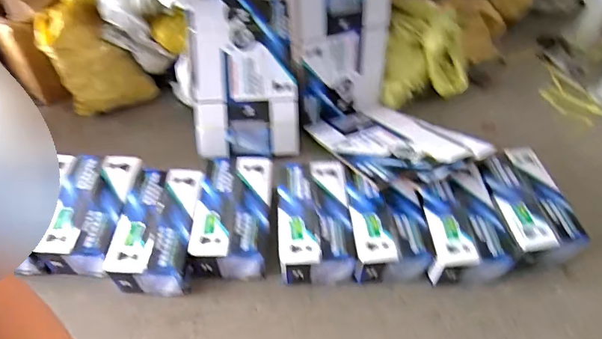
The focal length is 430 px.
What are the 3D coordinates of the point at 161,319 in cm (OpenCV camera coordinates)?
(-44.4, 48.0, 138.7)

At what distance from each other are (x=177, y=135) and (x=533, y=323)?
1590mm

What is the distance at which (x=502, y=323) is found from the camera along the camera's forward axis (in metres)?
1.385

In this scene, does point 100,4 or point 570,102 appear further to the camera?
point 570,102

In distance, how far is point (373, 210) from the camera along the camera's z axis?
1.532 meters

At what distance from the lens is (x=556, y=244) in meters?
1.397

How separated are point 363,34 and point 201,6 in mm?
720

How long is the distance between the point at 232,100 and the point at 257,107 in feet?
0.336

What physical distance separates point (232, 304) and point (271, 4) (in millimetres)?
1210

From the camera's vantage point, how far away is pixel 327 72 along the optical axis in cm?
182.1

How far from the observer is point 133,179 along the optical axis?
4.985ft

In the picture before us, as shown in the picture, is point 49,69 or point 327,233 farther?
point 49,69

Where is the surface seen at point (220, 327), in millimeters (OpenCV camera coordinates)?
(-258, 504, 1383)

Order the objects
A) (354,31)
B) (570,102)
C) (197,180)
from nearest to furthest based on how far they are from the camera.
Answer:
(197,180) → (354,31) → (570,102)

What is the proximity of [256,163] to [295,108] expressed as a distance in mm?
365

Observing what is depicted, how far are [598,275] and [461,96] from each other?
1.055 metres

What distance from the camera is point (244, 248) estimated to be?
4.643ft

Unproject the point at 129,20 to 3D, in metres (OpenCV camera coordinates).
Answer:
(-0.660, -0.571, 1.668)

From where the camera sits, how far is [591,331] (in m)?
1.859

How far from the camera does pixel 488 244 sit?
1429 mm

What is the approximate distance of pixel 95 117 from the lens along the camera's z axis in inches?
75.37

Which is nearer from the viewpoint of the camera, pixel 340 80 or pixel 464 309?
pixel 464 309

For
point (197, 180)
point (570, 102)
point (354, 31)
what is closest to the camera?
point (197, 180)
